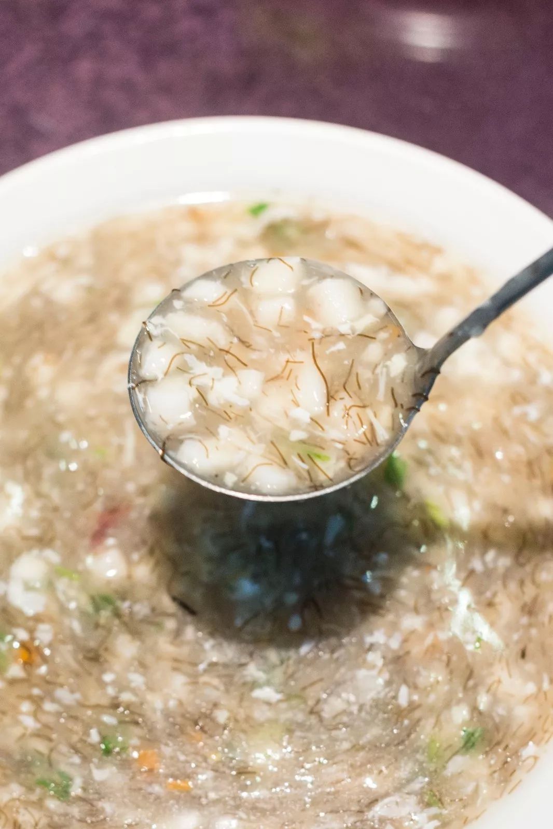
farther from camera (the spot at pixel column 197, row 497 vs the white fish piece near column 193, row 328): spot at pixel column 197, row 497
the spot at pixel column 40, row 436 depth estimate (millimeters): 401
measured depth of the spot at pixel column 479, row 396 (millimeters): 404
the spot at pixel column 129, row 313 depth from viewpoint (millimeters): 418
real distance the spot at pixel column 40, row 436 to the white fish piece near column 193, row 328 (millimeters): 97
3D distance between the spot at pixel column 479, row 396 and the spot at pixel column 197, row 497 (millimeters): 108
